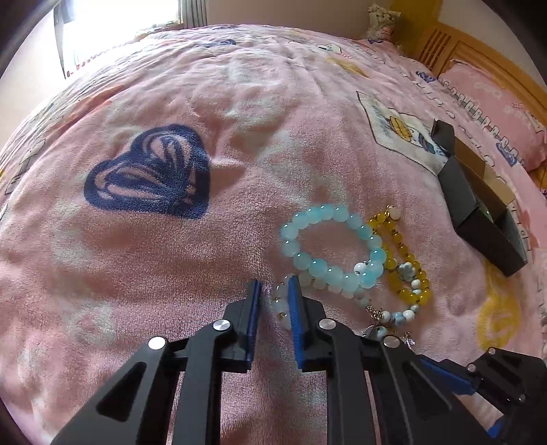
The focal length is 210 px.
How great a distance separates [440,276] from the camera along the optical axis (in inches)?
5.16

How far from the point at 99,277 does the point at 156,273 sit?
0.045m

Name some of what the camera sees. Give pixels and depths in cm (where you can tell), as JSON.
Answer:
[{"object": "wooden headboard", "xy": [479, 51]}, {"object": "aqua bead bracelet", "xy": [323, 270]}, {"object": "pillow", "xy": [496, 110]}, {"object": "open black box", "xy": [479, 219]}, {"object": "pink blanket", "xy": [171, 291], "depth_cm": 10.7}]

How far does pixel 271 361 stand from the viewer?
0.316 feet

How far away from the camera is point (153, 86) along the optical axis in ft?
0.715

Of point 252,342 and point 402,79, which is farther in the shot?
point 402,79

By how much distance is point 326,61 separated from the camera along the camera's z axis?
0.349m

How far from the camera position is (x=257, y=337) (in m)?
0.102

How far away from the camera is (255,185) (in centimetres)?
15.0

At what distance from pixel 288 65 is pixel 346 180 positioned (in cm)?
28.9

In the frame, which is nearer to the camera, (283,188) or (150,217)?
(150,217)

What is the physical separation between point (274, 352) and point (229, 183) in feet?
0.378

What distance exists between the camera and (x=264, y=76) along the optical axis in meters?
0.248

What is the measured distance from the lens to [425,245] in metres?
0.141

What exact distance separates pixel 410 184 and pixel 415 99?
37.8cm

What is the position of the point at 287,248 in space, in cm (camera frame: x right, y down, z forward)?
(1.0, 0.8, 13.1)

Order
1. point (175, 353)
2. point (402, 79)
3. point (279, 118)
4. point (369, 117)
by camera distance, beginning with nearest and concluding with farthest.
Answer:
point (175, 353) < point (279, 118) < point (369, 117) < point (402, 79)

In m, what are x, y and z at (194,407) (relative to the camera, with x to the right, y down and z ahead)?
(-0.021, 0.046, 0.039)
